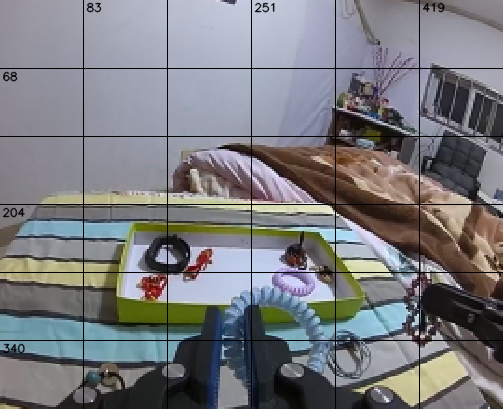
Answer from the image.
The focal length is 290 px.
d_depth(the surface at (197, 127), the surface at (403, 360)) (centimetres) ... 127.4
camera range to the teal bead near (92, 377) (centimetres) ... 17.9
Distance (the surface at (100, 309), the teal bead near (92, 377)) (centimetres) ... 8.9
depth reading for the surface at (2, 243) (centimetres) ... 94.3
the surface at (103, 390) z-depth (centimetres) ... 17.9
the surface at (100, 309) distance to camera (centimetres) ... 25.7
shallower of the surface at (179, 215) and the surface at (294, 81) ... surface at (179, 215)
